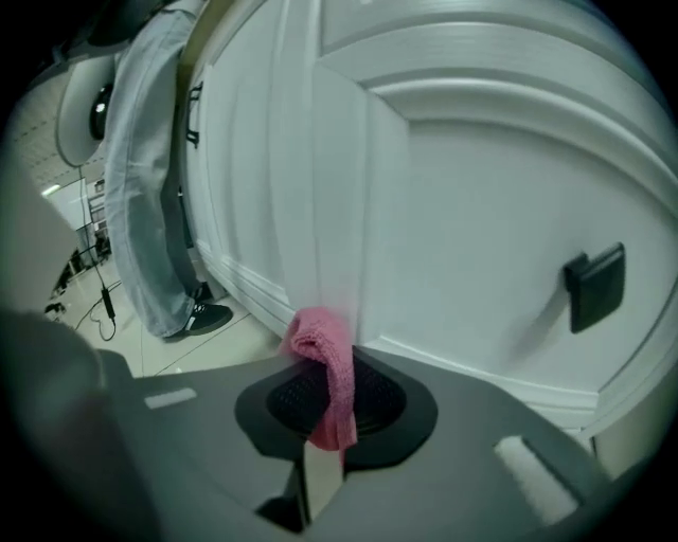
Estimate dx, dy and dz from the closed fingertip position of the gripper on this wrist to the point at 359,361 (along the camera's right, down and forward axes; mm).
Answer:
(18, 1, -22)

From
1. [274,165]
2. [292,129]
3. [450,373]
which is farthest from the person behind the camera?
[274,165]

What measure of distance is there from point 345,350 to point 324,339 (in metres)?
0.015

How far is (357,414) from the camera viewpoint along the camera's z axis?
8.3 centimetres

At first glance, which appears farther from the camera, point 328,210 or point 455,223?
point 328,210

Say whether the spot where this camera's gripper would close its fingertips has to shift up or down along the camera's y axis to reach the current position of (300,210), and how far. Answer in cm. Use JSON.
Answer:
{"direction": "up", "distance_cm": 9.3}

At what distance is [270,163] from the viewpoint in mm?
108

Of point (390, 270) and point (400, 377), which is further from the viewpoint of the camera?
point (390, 270)

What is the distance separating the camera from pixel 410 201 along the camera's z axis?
0.073m

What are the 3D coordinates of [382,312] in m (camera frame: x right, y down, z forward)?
(0.029, 0.031, 0.106)

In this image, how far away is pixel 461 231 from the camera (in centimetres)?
6.5

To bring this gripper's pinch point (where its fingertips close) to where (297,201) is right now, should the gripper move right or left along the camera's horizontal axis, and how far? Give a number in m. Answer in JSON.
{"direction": "left", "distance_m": 0.024}

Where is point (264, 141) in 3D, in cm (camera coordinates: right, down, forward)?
(-6.4, -10.6, 10.5)

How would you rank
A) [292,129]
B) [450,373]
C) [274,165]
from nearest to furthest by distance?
[450,373] → [292,129] → [274,165]

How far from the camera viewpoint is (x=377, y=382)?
71 mm

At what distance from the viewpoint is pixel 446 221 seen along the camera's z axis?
67 millimetres

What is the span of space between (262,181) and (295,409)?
16.9 centimetres

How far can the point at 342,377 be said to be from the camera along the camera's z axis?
8.2 cm

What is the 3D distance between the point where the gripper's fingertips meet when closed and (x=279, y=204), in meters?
0.112

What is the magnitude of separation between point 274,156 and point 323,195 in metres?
0.059

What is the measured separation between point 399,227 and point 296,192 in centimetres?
7.2

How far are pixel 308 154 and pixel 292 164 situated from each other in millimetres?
16

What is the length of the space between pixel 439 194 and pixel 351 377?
0.359 feet

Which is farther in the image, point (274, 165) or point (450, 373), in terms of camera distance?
point (274, 165)

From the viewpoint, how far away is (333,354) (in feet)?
0.272

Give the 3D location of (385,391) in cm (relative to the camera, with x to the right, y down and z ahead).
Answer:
(2.2, 6.0, 6.6)

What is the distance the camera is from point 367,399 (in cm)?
7.6
